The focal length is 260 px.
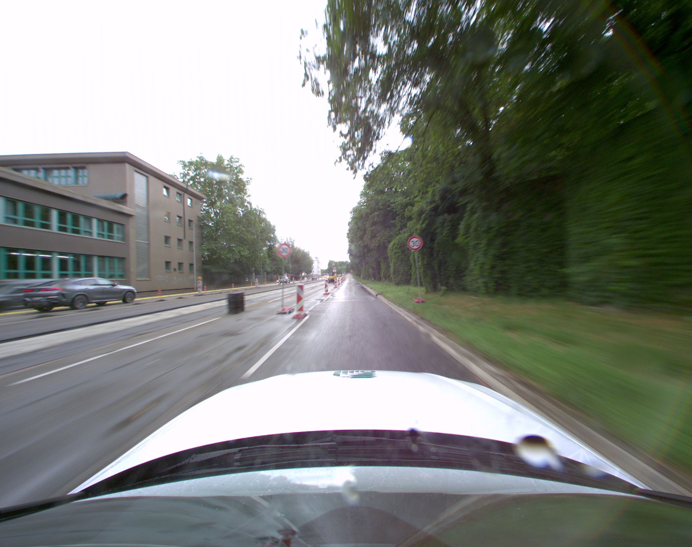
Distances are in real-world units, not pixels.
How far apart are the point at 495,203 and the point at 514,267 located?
2546 mm

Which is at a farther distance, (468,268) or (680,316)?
(468,268)

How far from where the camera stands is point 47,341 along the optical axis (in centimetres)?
684

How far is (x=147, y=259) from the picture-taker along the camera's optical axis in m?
34.3

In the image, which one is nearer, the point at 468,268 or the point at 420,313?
the point at 420,313

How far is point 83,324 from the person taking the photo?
29.1 feet

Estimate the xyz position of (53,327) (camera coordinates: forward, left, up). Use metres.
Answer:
(8.35, 9.59, -1.76)

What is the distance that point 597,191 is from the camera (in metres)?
6.17

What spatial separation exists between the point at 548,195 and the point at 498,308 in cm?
449

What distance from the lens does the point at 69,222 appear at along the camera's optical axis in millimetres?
24826

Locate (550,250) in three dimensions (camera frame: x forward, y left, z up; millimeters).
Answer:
(8672, -6690, 720)

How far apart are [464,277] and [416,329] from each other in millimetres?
5952

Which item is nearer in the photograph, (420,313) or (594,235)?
(594,235)

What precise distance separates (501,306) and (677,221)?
387 cm

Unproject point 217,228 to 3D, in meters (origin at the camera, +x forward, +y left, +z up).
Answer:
(54.33, 28.03, 8.94)

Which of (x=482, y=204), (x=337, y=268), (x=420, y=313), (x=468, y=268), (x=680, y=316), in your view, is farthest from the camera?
(x=337, y=268)

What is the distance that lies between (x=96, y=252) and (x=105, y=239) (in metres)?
4.83

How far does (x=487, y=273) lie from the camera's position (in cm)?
975

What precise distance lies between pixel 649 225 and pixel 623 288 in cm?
136

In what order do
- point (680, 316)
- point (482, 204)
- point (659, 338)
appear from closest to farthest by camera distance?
point (659, 338) → point (680, 316) → point (482, 204)

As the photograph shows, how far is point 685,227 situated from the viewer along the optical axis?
4836 millimetres

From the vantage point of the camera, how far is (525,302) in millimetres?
7905

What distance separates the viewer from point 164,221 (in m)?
38.8
